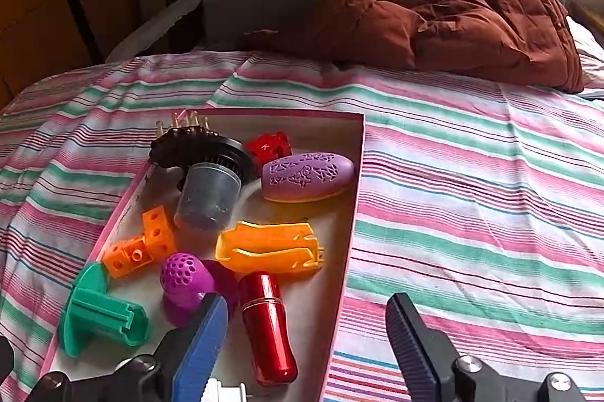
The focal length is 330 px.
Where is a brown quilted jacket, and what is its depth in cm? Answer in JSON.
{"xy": [452, 17], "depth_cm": 37.6}
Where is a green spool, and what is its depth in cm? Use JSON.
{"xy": [103, 316], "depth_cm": 18.0}
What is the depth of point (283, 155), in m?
0.29
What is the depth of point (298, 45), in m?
0.41
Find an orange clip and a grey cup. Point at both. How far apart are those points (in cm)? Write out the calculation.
Orange clip: at (270, 246), depth ≈ 21.9 cm
Grey cup: at (208, 192), depth ≈ 22.9 cm
Gap across the image ≈ 5.9 cm
Depth gap = 22.9 - 21.9 = 1.0 cm
Straight-line distance = √(gap across the image² + depth gap²) = √(5.9² + 1.0²) = 6.0 cm
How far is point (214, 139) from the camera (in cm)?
24.2
